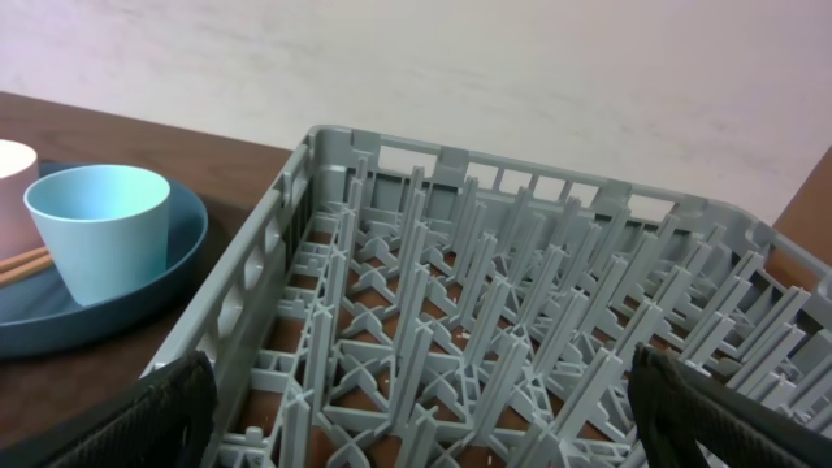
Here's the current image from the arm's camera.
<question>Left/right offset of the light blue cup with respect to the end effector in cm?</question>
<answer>left 22.0</answer>
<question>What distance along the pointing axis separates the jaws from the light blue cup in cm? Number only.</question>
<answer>19.8</answer>
